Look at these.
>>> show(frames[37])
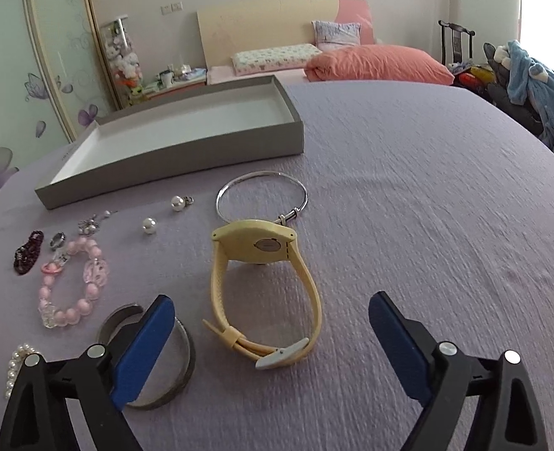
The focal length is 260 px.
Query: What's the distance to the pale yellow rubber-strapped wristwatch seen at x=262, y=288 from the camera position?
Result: The depth is 5.8 in.
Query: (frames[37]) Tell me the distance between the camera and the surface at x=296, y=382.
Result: 4.3 in from the camera.
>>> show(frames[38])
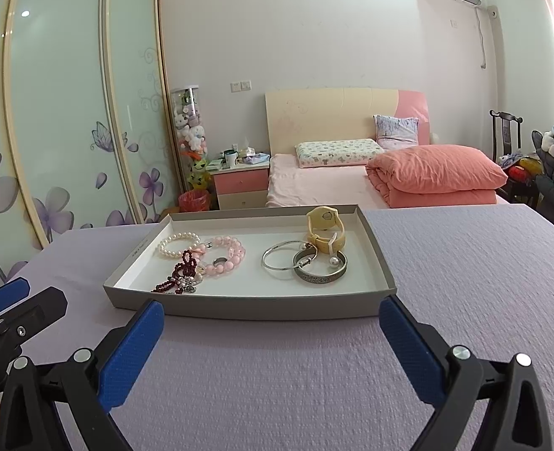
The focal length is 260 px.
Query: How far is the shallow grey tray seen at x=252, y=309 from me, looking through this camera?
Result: Its depth is about 9.3 in.
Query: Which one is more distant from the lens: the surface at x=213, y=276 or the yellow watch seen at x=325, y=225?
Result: The yellow watch seen at x=325, y=225.
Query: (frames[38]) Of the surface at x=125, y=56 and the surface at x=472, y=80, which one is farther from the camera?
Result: The surface at x=472, y=80.
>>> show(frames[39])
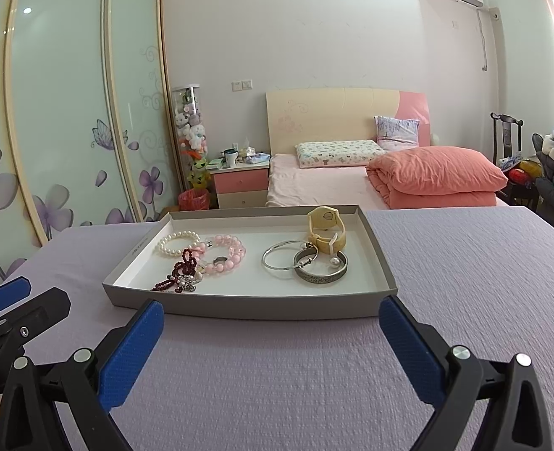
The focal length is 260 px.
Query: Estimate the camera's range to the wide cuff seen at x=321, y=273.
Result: 11.9 in, roughly.
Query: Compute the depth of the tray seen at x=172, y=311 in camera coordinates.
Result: Roughly 9.9 in.
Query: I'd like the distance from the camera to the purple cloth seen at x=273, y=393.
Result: The purple cloth seen at x=273, y=393 sits about 6.8 in away.
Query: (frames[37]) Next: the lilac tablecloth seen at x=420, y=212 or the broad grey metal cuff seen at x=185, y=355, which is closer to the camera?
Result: The broad grey metal cuff is nearer the lens.
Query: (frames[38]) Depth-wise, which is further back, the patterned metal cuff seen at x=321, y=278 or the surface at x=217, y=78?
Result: Farther: the surface at x=217, y=78
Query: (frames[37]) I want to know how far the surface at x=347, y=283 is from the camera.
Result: Looks like 5.7 in.
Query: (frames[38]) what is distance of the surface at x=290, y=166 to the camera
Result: The camera is 72.6 in from the surface at x=290, y=166.
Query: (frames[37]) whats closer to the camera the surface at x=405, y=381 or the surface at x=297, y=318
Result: The closer one is the surface at x=405, y=381.
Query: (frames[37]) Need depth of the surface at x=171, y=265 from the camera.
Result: I'd estimate 6.5 in.
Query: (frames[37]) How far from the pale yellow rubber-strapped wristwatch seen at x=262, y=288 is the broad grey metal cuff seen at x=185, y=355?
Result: roughly 2.4 in
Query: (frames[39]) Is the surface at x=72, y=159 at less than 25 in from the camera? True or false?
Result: False
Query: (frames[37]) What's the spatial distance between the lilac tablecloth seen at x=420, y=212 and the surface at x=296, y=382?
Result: The distance is about 5.9 in.
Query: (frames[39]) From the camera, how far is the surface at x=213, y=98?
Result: About 79.8 in from the camera.
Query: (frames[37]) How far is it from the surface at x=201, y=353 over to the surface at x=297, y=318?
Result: That's roughly 2.2 in.
